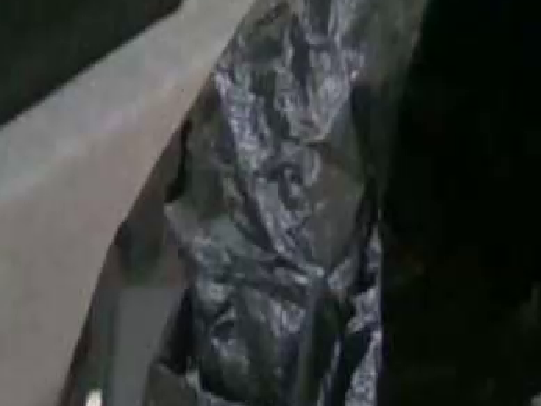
The surface at <148, 36> — depth? Roughly is fine.
=> About 45 centimeters.
Estimate the camera's range to the liner bag at <284, 314>. Roughly is fine.
=> About 10 centimeters.
What depth would a depth sensor at the camera report for the surface at <306, 264>? Roughly is fine.
=> About 10 centimeters.
Which of the two, the surface at <191, 339> or the surface at <64, 273>, is further from the camera?
=> The surface at <64, 273>.
The surface at <191, 273> is how far from the camera? Roughly is fine.
=> About 10 centimeters.
So how far away from us is the surface at <232, 224> in this picture? Roughly is fine.
=> About 10 centimeters.
